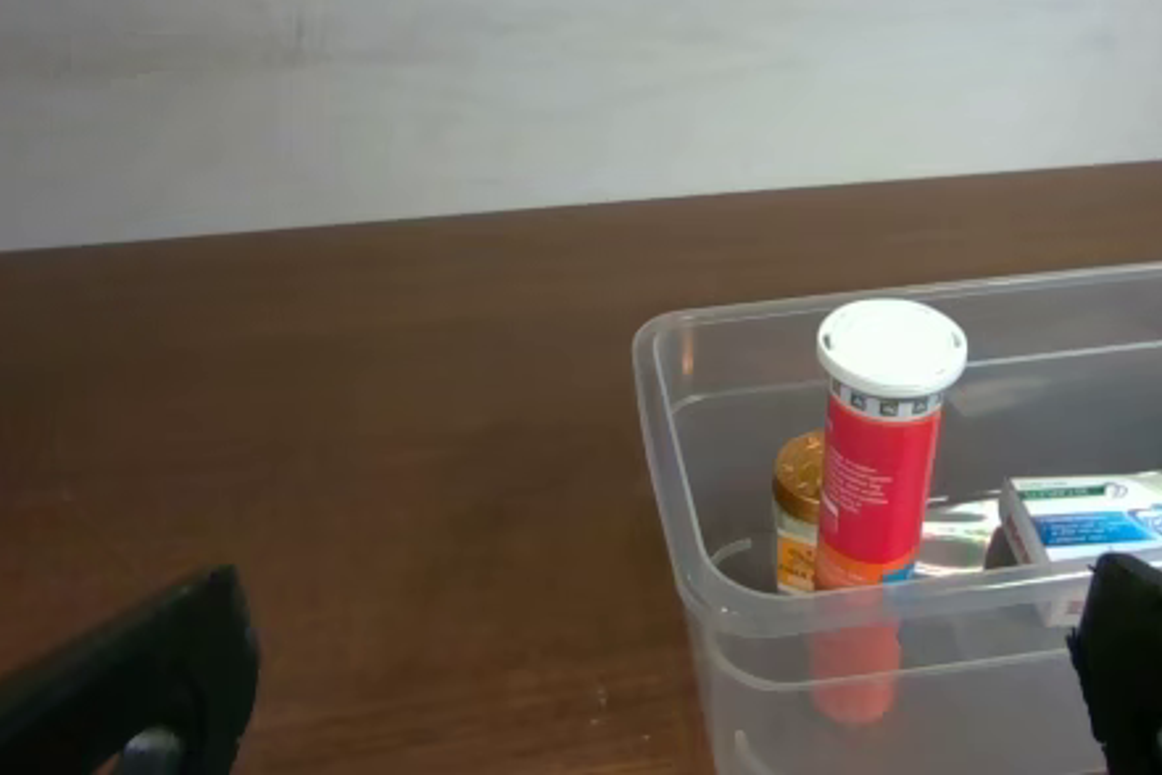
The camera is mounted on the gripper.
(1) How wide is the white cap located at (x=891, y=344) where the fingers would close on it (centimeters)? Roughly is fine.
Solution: About 3 cm, judging by the image.
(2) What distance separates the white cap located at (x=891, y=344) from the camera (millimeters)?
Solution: It's 202 mm away.
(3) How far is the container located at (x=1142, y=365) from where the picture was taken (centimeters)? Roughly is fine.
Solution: Depth: 33 cm.
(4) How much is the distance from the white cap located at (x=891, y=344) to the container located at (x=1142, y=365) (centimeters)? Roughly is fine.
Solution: Somewhere around 19 cm.
